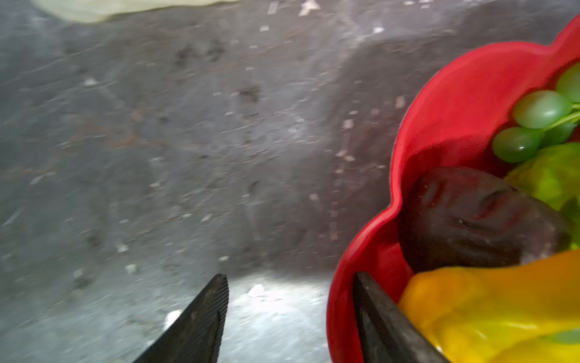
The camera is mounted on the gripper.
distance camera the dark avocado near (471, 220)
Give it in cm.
8.3 centimetres
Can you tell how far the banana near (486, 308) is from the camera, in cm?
6.7 centimetres
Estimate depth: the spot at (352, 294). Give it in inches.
3.4 inches
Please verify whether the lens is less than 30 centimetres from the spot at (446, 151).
yes
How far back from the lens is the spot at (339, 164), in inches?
5.2 inches
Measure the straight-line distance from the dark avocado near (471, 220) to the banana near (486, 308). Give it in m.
0.030 metres
